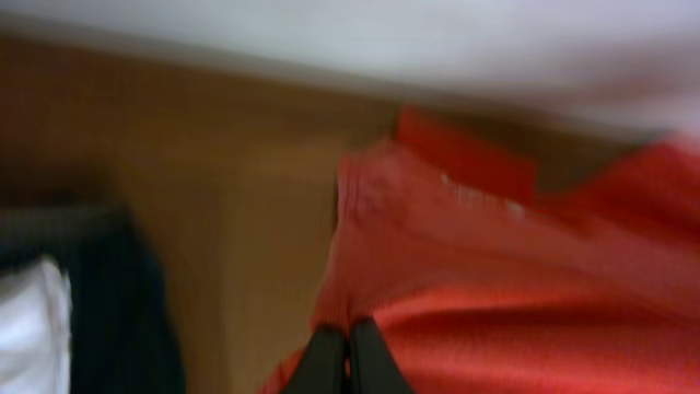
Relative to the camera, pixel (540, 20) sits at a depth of 348 mm.
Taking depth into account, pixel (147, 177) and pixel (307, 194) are 183 mm apart.
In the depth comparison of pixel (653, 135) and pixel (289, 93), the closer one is pixel (289, 93).
